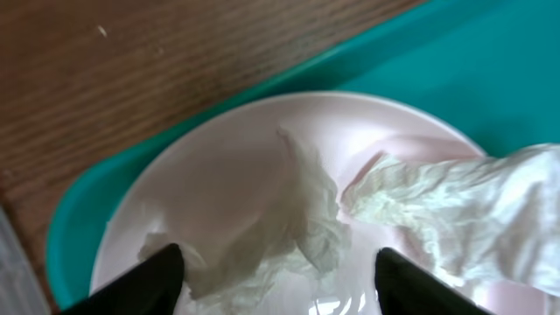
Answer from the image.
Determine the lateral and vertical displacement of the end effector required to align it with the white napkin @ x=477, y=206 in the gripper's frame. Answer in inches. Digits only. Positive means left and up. (-2.7, +0.6)
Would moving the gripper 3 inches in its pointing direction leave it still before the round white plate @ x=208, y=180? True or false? false
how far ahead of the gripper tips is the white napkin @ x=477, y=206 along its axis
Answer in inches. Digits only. 0.3
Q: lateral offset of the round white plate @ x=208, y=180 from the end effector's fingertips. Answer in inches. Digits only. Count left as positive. +1.2
